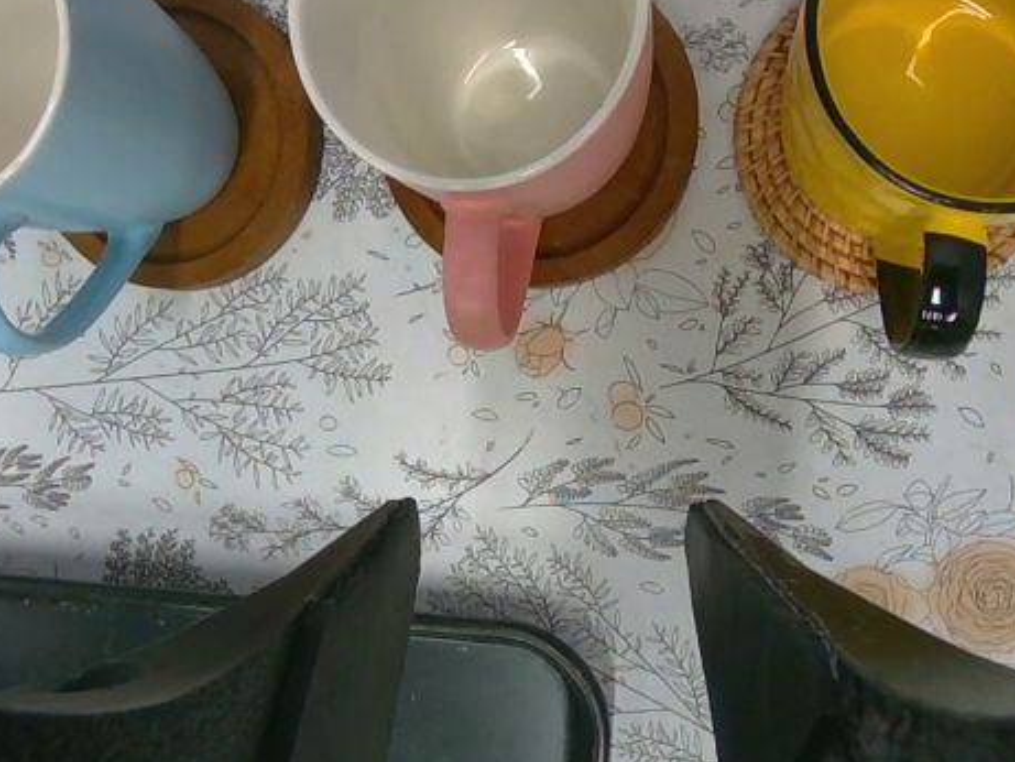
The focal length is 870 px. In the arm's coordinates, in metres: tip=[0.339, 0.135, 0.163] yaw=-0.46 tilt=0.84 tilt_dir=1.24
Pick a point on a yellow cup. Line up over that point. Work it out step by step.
Yellow cup: at (1011, 27)
Going straight down, the gripper lands at: (622, 445)
Offset right in the image ≈ 0.120 m
Offset up in the image ≈ 0.130 m
Image right, in the arm's axes = (cos(yaw), sin(yaw)) = (cos(-0.46), sin(-0.46)) = (0.896, -0.444)
Image up, in the arm's axes = (-sin(yaw), cos(yaw)) = (0.444, 0.896)
Move = offset right × image right + offset up × image up = 0.120 × (0.896, -0.444) + 0.130 × (0.444, 0.896) = (0.165, 0.063) m
Goal = tip + move = (0.339, 0.135) + (0.165, 0.063) = (0.504, 0.198) m
Distance to move = √(0.165² + 0.063²) = 0.177 m
Lined up already (within 0.02 m)? 0.177 ≥ 0.02, so no
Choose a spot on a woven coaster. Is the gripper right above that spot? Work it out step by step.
Woven coaster: at (835, 252)
Going straight down, the gripper lands at: (622, 445)
Offset right in the image ≈ 0.070 m
Offset up in the image ≈ 0.065 m
Image right, in the arm's axes = (cos(yaw), sin(yaw)) = (cos(-0.46), sin(-0.46)) = (0.896, -0.444)
Image up, in the arm's axes = (-sin(yaw), cos(yaw)) = (0.444, 0.896)
Move = offset right × image right + offset up × image up = 0.070 × (0.896, -0.444) + 0.065 × (0.444, 0.896) = (0.092, 0.027) m
Goal = tip + move = (0.339, 0.135) + (0.092, 0.027) = (0.431, 0.162) m
Distance to move = √(0.092² + 0.027²) = 0.096 m
Lined up (within 0.02 m)? 0.096 ≥ 0.02, so no
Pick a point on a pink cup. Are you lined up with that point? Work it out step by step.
Pink cup: at (472, 5)
Going straight down, the gripper lands at: (622, 445)
Offset right in the image ≈ -0.042 m
Offset up in the image ≈ 0.136 m
Image right, in the arm's axes = (cos(yaw), sin(yaw)) = (cos(-0.46), sin(-0.46)) = (0.896, -0.444)
Image up, in the arm's axes = (-sin(yaw), cos(yaw)) = (0.444, 0.896)
Move = offset right × image right + offset up × image up = -0.042 × (0.896, -0.444) + 0.136 × (0.444, 0.896) = (0.023, 0.141) m
Goal = tip + move = (0.339, 0.135) + (0.023, 0.141) = (0.362, 0.276) m
Distance to move = √(0.023² + 0.141²) = 0.143 m
Lined up (within 0.02 m)? 0.143 ≥ 0.02, so no
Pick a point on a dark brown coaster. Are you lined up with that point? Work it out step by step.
Dark brown coaster: at (584, 241)
Going straight down, the gripper lands at: (622, 445)
Offset right in the image ≈ -0.012 m
Offset up in the image ≈ 0.070 m
Image right, in the arm's axes = (cos(yaw), sin(yaw)) = (cos(-0.46), sin(-0.46)) = (0.896, -0.444)
Image up, in the arm's axes = (-sin(yaw), cos(yaw)) = (0.444, 0.896)
Move = offset right × image right + offset up × image up = -0.012 × (0.896, -0.444) + 0.070 × (0.444, 0.896) = (0.020, 0.068) m
Goal = tip + move = (0.339, 0.135) + (0.020, 0.068) = (0.359, 0.203) m
Distance to move = √(0.020² + 0.068²) = 0.071 m
Lined up (within 0.02 m)? 0.071 ≥ 0.02, so no
